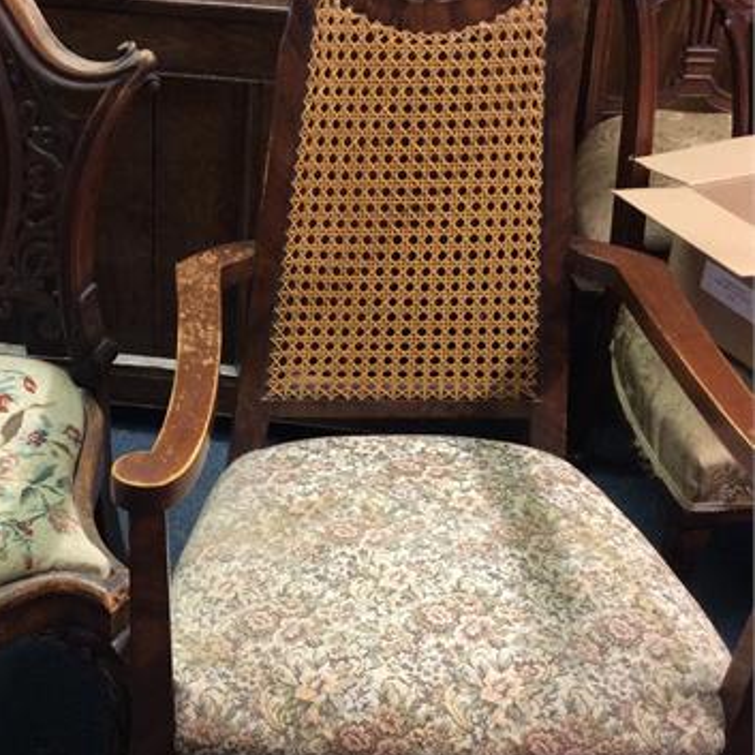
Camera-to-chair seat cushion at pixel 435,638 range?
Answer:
2.07 m
